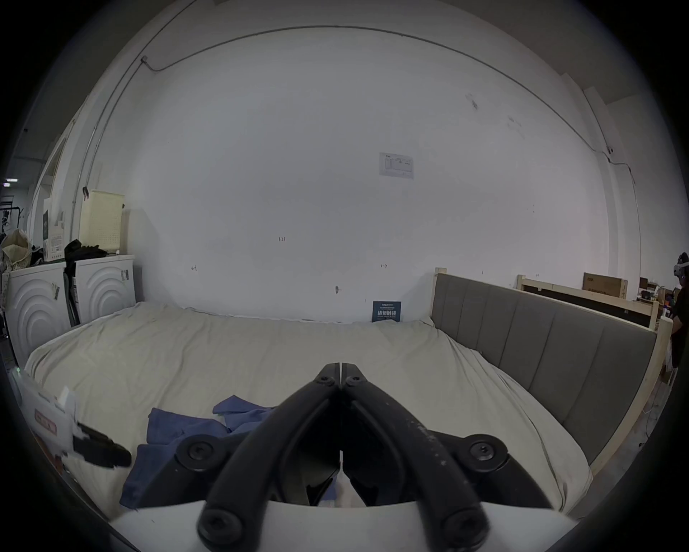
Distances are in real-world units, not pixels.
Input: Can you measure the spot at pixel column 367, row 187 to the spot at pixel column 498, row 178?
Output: Around 1.085 meters.
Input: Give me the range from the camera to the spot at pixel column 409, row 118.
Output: It's 1.098 meters away.
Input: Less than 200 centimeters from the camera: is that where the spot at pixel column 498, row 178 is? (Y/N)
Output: Y
